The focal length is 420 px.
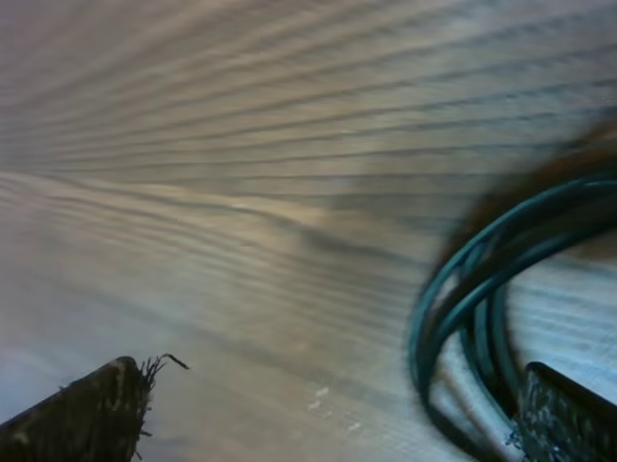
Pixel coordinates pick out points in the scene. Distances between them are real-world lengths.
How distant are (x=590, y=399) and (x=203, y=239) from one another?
16.2 centimetres

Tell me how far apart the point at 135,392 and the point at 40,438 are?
24 millimetres

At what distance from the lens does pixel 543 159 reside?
108 mm

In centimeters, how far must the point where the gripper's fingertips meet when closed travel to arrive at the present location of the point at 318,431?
11.6

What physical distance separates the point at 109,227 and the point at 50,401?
180mm

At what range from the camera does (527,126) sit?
10.8 centimetres

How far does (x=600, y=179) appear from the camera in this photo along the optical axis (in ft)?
0.333

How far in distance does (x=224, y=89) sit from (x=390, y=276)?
95 millimetres

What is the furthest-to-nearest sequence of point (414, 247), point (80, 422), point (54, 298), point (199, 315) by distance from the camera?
point (54, 298) → point (199, 315) → point (414, 247) → point (80, 422)

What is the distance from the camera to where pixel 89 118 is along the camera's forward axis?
0.217m

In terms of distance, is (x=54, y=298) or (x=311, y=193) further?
(x=54, y=298)

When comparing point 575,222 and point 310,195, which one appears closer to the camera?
point 575,222

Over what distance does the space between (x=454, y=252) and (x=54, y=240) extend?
0.841ft

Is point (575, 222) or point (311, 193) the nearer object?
point (575, 222)

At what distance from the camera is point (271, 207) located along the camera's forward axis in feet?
0.550

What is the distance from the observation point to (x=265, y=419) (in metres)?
0.213

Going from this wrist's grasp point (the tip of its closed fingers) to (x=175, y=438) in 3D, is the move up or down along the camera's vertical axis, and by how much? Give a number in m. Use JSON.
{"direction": "down", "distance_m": 0.099}

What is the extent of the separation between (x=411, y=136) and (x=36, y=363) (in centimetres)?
38.5

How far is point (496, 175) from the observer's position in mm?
116

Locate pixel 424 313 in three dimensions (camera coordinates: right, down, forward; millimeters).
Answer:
(41, 29, 143)

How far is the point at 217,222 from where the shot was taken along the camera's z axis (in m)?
0.188

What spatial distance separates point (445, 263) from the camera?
13.3 cm

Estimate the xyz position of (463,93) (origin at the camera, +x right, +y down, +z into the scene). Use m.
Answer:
(0.044, -0.039, 0.115)

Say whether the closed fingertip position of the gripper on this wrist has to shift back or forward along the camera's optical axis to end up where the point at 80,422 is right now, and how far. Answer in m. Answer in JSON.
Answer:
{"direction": "back", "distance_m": 0.024}

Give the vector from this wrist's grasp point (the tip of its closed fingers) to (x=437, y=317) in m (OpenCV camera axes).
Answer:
(0.038, -0.005, 0.045)

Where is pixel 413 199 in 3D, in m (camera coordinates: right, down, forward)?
(0.034, -0.010, 0.133)

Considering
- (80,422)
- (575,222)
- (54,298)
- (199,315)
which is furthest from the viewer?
(54,298)
